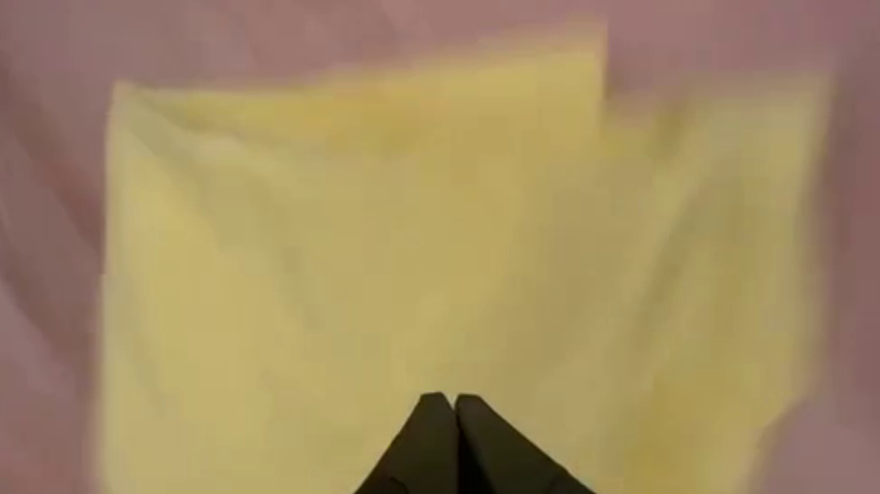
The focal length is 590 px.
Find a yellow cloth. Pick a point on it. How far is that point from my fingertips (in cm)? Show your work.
Where the fingertips would meet: pixel (449, 414), depth ≈ 10.9 cm
Yellow cloth: pixel (400, 235), depth ≈ 19.1 cm
Ahead = object depth - fingertip depth = 19.1 - 10.9 = 8.2 cm
Right of the fingertips ≈ -0.8 cm
Down from the fingertips ≈ -4.4 cm
Total distance = sqrt(ahead^2 + right^2 + down^2) = sqrt(8.2^2 + (-0.8)^2 + (-4.4)^2) = 9.3 cm
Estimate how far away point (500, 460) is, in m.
0.075
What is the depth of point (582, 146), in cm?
17.1
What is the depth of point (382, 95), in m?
0.183
